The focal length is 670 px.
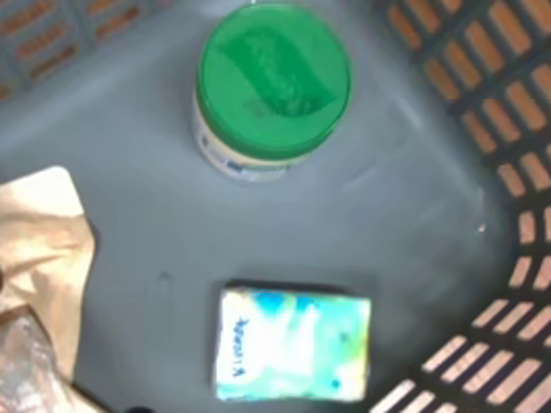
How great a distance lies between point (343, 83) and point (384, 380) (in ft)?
0.534

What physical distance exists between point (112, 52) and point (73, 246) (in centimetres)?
10.1

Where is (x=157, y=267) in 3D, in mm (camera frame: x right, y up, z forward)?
(-60, -32, 357)

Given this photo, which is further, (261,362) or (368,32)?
(368,32)

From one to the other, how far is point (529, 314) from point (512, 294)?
3.0cm

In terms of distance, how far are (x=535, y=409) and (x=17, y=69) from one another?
268mm

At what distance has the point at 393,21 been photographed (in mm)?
368

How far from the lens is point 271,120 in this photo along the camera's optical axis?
292 millimetres

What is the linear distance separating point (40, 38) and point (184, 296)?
0.142 meters

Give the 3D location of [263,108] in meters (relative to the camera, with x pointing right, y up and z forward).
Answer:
(-0.005, 0.042, 0.292)

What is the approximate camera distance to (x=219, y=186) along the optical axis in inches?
14.44

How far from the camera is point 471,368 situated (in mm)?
310

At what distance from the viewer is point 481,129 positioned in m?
0.356

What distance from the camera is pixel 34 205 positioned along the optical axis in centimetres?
34.6

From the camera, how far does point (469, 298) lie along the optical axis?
14.51 inches

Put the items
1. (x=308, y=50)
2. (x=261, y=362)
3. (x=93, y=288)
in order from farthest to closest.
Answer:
(x=93, y=288)
(x=261, y=362)
(x=308, y=50)

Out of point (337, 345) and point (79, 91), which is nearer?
point (337, 345)

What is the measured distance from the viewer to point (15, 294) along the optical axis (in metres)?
0.316

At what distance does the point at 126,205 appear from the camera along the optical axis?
0.359 m

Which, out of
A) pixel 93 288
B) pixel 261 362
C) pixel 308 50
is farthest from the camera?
pixel 93 288

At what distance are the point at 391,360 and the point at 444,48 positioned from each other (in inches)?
6.66

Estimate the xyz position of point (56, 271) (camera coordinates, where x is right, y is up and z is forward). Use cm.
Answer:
(-10.4, -3.1, 33.4)

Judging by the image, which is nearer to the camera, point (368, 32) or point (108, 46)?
point (108, 46)
